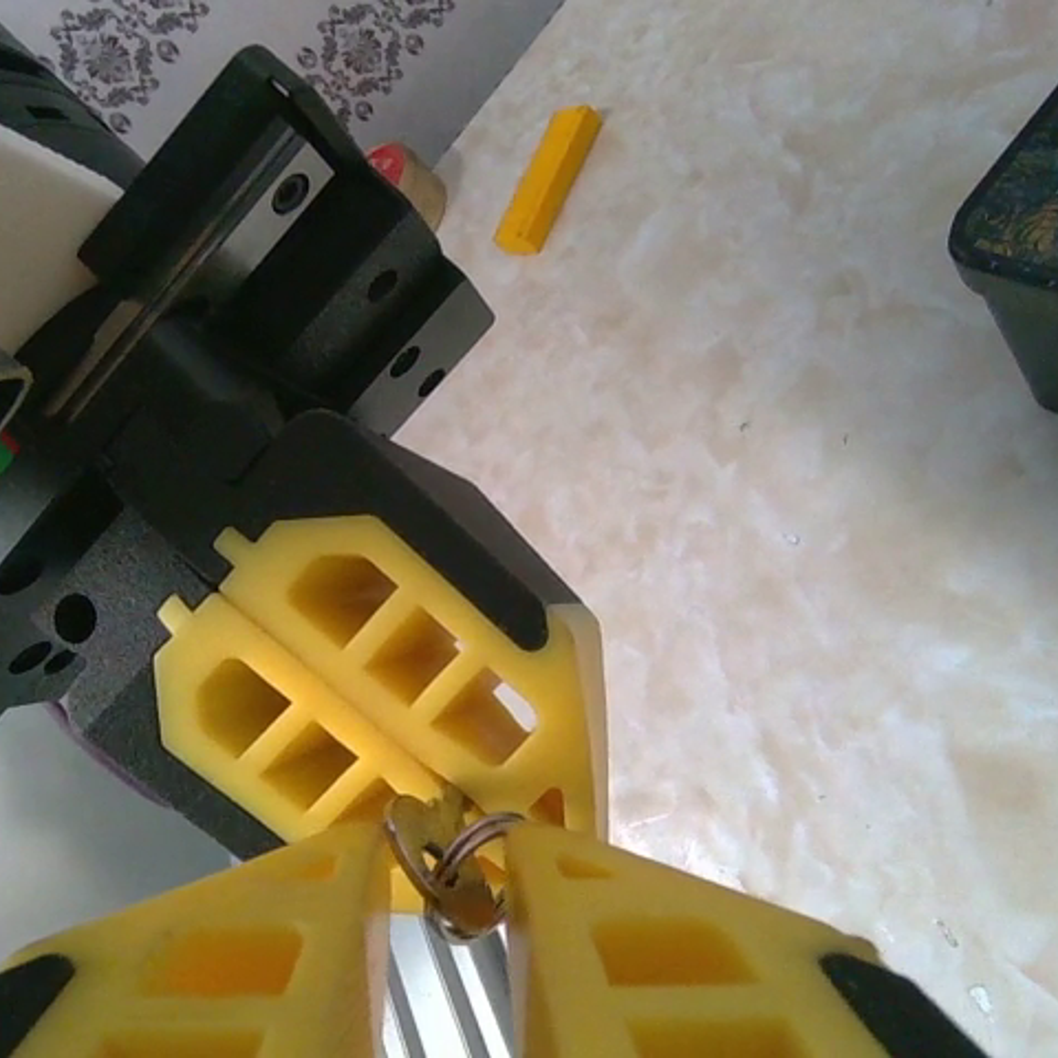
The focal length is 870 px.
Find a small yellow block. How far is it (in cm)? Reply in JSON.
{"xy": [571, 131], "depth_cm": 50.2}
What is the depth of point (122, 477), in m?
0.10
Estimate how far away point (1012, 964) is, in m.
0.23
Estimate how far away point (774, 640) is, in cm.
31.1
